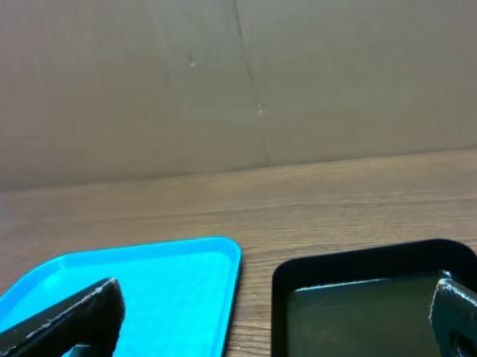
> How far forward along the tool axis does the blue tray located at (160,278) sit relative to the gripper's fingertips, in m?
0.237 metres
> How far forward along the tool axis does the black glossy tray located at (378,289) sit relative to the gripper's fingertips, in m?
0.174 metres
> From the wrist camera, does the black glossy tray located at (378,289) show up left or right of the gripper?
Right
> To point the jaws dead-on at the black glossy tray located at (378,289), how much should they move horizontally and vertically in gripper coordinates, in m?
Right by 0.101 metres, then down by 0.163 metres
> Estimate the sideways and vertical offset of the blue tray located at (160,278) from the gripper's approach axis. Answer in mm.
Left by 144 millimetres, then down by 208 millimetres
